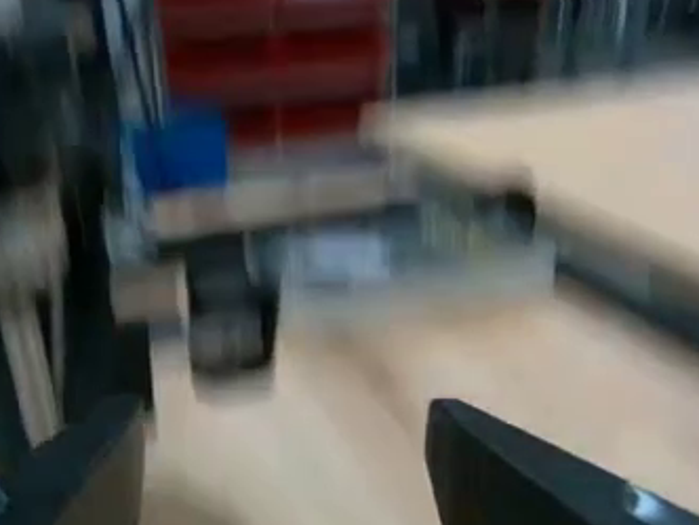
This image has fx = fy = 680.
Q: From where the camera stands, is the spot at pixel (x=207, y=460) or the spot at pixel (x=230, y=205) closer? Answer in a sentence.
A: Of the spot at pixel (x=230, y=205) and the spot at pixel (x=207, y=460), the one nearer the lens is the spot at pixel (x=207, y=460).
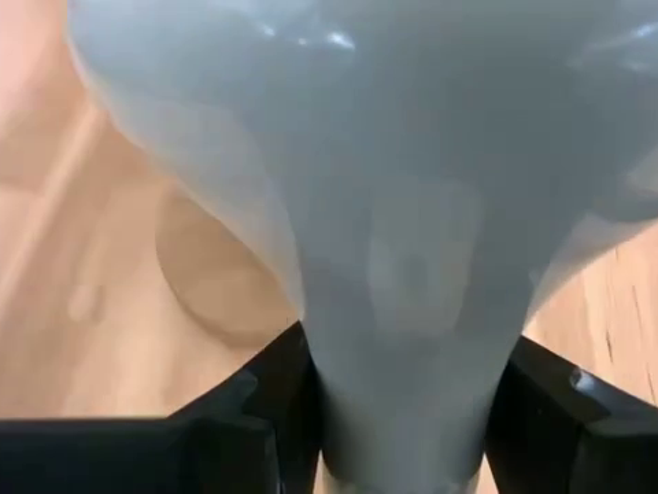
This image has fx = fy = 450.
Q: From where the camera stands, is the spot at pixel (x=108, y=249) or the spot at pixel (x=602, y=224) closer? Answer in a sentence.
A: Of the spot at pixel (x=602, y=224) and the spot at pixel (x=108, y=249), the one nearer the lens is the spot at pixel (x=602, y=224).
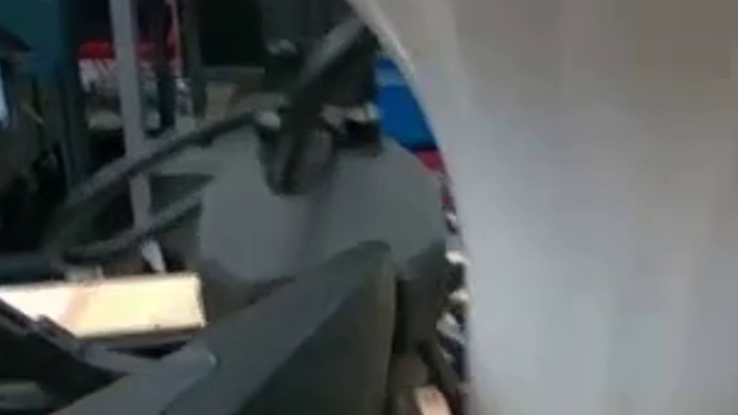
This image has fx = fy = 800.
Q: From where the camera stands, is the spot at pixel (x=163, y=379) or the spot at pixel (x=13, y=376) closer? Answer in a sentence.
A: Of the spot at pixel (x=13, y=376) and the spot at pixel (x=163, y=379), the one nearer the lens is the spot at pixel (x=163, y=379).
